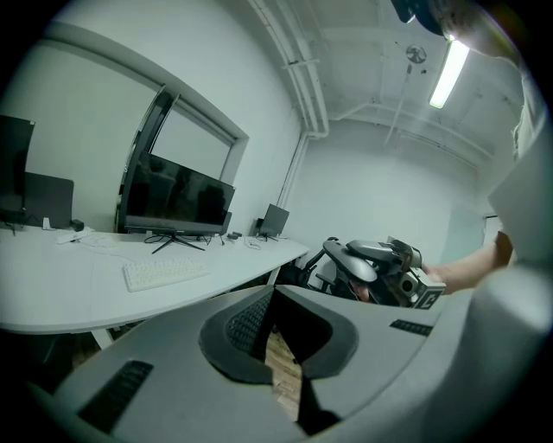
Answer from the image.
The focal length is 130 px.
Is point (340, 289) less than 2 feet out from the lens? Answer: nope
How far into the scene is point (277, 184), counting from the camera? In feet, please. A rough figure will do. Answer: 7 feet
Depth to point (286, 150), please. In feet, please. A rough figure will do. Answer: 6 feet
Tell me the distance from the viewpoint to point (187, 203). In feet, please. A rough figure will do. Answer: 2 feet
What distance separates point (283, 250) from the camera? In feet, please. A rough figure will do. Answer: 5 feet
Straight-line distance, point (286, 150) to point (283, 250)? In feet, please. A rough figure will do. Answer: 5 feet
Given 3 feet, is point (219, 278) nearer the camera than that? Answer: yep
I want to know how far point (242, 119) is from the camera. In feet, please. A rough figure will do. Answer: 3 feet
